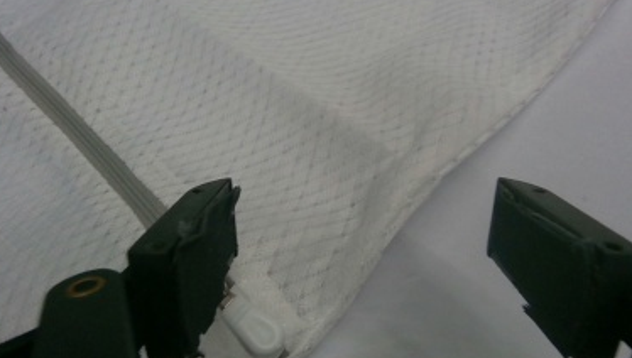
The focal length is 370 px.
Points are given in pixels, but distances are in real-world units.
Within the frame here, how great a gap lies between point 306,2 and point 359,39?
0.04 m

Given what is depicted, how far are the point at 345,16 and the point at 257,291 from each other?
0.494 feet

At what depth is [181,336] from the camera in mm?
71

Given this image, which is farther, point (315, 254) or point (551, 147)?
point (551, 147)

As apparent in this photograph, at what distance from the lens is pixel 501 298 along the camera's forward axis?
4.95 inches

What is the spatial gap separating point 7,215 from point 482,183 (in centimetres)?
18.2

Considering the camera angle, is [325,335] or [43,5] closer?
[325,335]

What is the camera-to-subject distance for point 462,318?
0.409 ft

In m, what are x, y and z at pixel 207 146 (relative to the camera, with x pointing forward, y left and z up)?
(0.157, 0.046, 0.014)

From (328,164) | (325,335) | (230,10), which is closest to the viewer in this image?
(325,335)

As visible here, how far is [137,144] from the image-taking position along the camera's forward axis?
160 millimetres

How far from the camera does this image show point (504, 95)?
6.24 inches

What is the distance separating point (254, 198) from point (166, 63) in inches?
3.47

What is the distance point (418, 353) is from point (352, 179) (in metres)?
0.06

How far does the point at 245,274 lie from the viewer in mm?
114

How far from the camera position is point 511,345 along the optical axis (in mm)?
119

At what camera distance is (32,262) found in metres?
0.12

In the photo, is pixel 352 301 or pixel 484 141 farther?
pixel 484 141

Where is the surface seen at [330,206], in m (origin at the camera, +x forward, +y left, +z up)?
(0.128, -0.005, -0.010)

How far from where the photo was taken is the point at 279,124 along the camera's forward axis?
158 millimetres

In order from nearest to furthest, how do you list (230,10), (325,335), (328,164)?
1. (325,335)
2. (328,164)
3. (230,10)

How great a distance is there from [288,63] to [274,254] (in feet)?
0.32

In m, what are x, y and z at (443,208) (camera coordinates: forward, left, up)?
(0.141, -0.050, -0.012)
